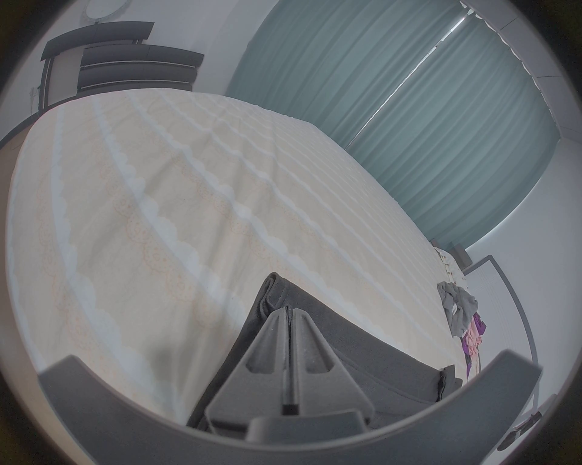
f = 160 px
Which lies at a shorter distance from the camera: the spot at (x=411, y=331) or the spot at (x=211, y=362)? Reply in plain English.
The nearer to the camera, of the spot at (x=411, y=331) and the spot at (x=211, y=362), is the spot at (x=211, y=362).
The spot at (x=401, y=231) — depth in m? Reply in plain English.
Looking through the camera, the spot at (x=401, y=231) is about 0.546 m away.
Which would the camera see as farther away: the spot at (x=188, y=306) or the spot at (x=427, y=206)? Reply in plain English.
Of the spot at (x=188, y=306) and the spot at (x=427, y=206), the camera is farther from the spot at (x=427, y=206).
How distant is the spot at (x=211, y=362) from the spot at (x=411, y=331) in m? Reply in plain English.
The distance from the spot at (x=411, y=331) to the spot at (x=211, y=362) is 0.315 m.
